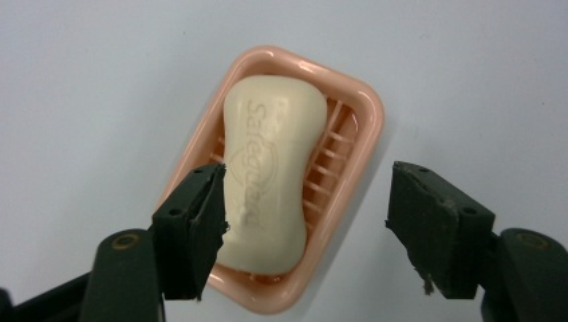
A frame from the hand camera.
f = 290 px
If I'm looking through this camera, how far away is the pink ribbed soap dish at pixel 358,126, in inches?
5.9
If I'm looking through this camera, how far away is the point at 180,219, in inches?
2.6
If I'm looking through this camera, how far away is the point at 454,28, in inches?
6.7
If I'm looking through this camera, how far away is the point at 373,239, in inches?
6.3
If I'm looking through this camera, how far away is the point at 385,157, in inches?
6.5
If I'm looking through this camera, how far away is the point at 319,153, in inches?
6.2
